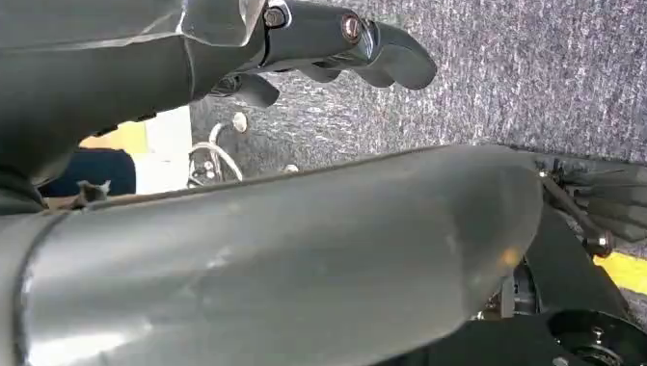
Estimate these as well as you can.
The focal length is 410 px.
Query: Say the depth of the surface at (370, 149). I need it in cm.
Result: about 71.8cm
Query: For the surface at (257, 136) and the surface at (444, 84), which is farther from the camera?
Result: the surface at (257, 136)
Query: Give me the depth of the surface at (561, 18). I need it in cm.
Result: about 47.9cm
